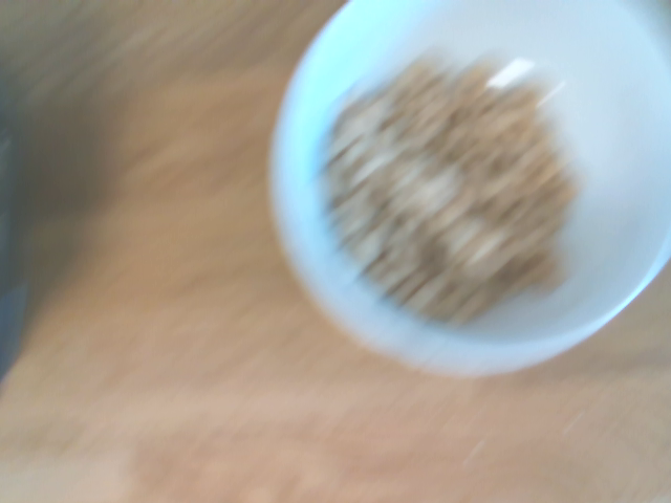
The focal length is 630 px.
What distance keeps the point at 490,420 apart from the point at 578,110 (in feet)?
0.433

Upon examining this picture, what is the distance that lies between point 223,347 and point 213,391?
18 mm

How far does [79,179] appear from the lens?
0.877ft

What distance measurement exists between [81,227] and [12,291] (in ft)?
0.122

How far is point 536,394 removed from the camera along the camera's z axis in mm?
257

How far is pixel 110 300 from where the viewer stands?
0.855 feet

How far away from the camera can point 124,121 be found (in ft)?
0.888

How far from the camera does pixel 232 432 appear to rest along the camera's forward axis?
0.254 meters

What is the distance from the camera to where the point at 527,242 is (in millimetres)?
261

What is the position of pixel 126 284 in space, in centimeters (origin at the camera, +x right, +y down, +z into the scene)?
(-8.6, 1.6, 26.2)

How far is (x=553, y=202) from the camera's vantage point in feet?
0.865

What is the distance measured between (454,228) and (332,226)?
5.0cm

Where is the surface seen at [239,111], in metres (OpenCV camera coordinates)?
(-0.041, -0.057, 0.271)

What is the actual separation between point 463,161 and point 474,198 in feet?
0.053

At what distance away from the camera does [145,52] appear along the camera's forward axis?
0.274 metres

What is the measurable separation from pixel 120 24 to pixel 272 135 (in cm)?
8.2

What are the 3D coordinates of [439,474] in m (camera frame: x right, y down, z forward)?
(0.041, 0.090, 0.252)

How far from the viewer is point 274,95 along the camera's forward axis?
272 millimetres
